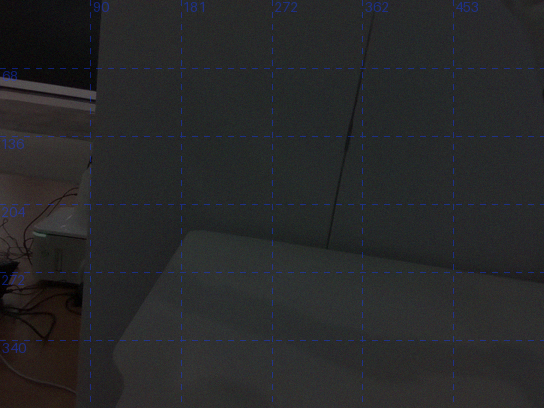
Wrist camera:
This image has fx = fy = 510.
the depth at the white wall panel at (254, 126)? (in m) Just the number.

0.750

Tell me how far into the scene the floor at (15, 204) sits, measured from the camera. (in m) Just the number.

2.831

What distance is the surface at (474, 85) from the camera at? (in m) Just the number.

0.745

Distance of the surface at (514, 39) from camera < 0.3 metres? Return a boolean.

False

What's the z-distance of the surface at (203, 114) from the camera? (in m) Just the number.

0.743

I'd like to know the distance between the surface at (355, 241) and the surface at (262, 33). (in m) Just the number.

0.341

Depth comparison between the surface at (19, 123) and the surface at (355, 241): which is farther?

surface at (19, 123)

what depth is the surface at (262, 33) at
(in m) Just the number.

0.714

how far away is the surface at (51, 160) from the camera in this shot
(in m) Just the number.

3.675

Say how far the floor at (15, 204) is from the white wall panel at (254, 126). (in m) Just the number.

2.506

